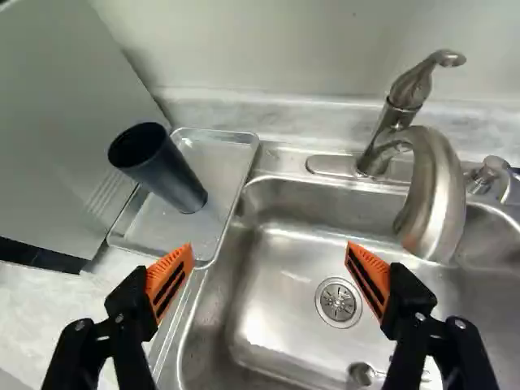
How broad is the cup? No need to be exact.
8 centimetres

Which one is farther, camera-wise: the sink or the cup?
the sink

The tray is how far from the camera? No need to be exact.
46 centimetres

